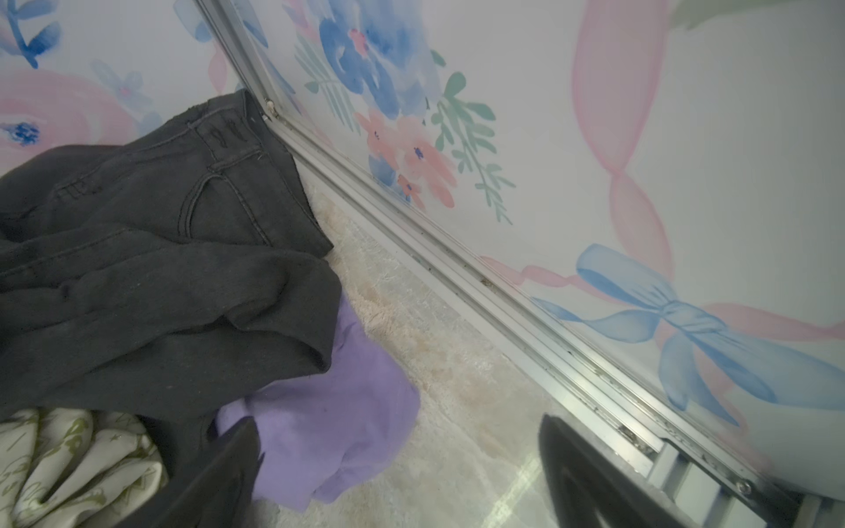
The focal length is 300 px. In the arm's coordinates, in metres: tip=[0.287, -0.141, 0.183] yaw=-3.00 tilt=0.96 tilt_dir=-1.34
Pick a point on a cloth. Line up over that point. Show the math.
Cloth: pixel (336, 420)
Where the gripper would land: (423, 430)
Gap right in the image ≈ -0.067 m
Gap up in the image ≈ 0.007 m
Image right, in the arm's axes = (cos(yaw), sin(yaw)) = (cos(-3.00), sin(-3.00)) = (-0.990, -0.141)
Image up, in the arm's axes = (-sin(yaw), cos(yaw)) = (0.141, -0.990)
Move = gap right × image right + gap up × image up = -0.067 × (-0.990, -0.141) + 0.007 × (0.141, -0.990) = (0.067, 0.003) m
New position = tip + move = (0.287, -0.141) + (0.067, 0.003) = (0.354, -0.138) m
Length of the move = √(0.067² + 0.003²) = 0.067 m
Lined up before moving (within 0.02 m)? 0.067 ≥ 0.02, so no
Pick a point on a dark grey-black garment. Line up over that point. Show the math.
Dark grey-black garment: pixel (171, 290)
Where the gripper would land: (423, 430)
Gap right in the image ≈ -0.196 m
Gap up in the image ≈ 0.096 m
Image right, in the arm's axes = (cos(yaw), sin(yaw)) = (cos(-3.00), sin(-3.00)) = (-0.990, -0.141)
Image up, in the arm's axes = (-sin(yaw), cos(yaw)) = (0.141, -0.990)
Move = gap right × image right + gap up × image up = -0.196 × (-0.990, -0.141) + 0.096 × (0.141, -0.990) = (0.208, -0.067) m
New position = tip + move = (0.287, -0.141) + (0.208, -0.067) = (0.495, -0.208) m
Length of the move = √(0.208² + (-0.067)²) = 0.219 m
Lined up before moving (within 0.02 m)? 0.219 ≥ 0.02, so no
